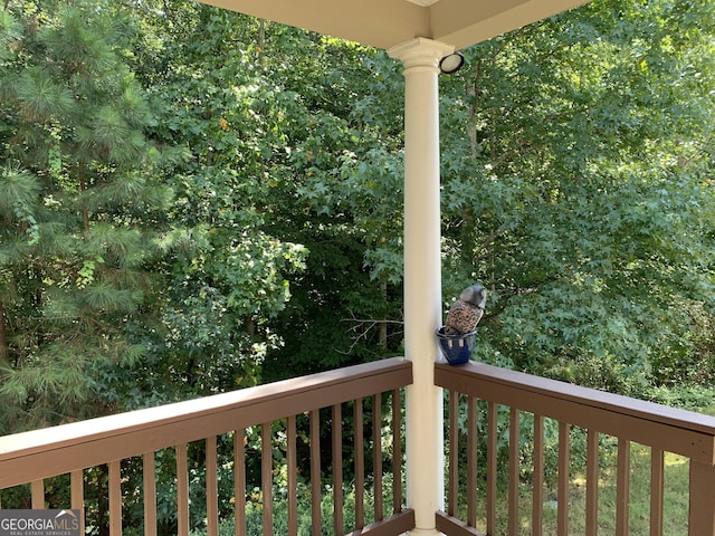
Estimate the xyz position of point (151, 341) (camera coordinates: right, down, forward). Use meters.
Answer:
(-1.69, 0.60, 4.27)

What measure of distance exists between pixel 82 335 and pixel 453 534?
3.11 metres

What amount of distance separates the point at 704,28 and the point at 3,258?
529 cm

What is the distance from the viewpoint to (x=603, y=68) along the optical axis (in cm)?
423

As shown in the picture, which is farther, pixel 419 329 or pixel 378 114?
pixel 378 114

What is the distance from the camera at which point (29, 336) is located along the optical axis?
13.1 ft

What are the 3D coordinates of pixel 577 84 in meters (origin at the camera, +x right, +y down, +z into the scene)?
(1.81, -1.51, 4.30)

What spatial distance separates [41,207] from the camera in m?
3.72

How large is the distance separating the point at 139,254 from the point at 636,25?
4.17m

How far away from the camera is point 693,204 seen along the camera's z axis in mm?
3822

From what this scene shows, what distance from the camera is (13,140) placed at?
12.2ft

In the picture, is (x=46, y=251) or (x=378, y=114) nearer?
(x=46, y=251)

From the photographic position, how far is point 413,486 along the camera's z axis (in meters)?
2.29

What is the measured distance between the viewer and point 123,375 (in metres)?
4.25

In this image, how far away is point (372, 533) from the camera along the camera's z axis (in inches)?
84.5

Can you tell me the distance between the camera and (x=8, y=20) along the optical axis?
3.41 meters

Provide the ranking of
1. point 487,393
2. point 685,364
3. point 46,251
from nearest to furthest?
point 487,393
point 46,251
point 685,364

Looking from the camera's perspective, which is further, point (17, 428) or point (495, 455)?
point (17, 428)

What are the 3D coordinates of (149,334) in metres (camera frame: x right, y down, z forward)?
(-1.71, 0.55, 4.28)

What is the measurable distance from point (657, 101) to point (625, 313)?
1.65 metres

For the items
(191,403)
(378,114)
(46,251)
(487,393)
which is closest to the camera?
(191,403)

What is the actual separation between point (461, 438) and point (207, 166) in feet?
11.0

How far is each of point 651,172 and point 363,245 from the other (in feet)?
8.55
